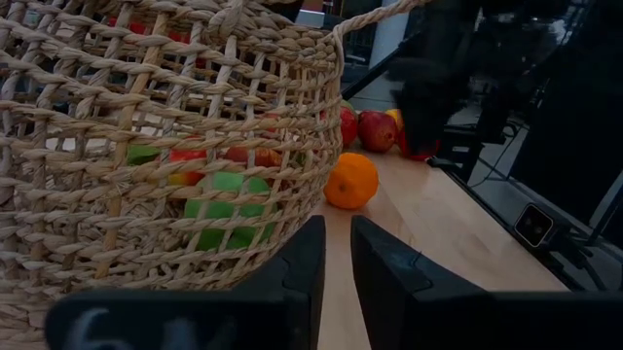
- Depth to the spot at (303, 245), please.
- approx. 3.2 in
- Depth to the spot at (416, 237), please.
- approx. 15.4 in
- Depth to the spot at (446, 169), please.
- approx. 23.9 in
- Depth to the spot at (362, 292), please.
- approx. 3.6 in
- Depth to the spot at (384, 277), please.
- approx. 2.9 in
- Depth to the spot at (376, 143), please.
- approx. 24.9 in
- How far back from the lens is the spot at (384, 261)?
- approx. 2.9 in
